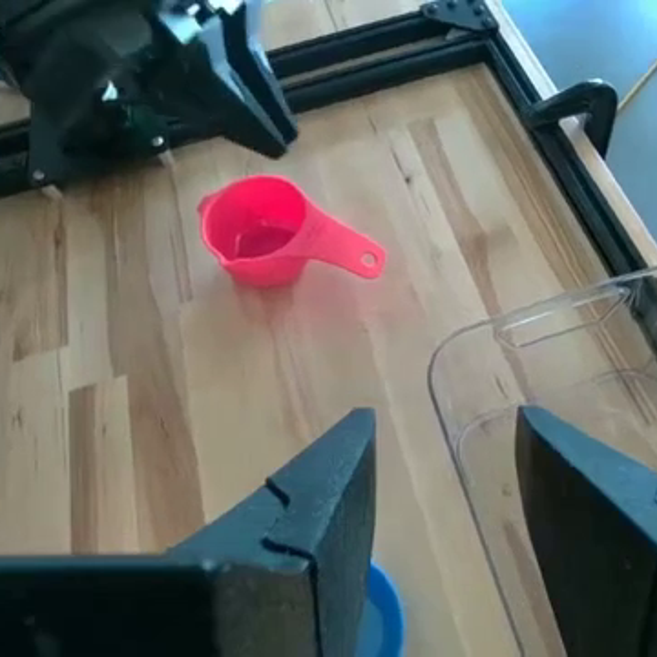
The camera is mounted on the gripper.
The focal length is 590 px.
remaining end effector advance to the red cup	37.5 centimeters
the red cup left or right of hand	Left
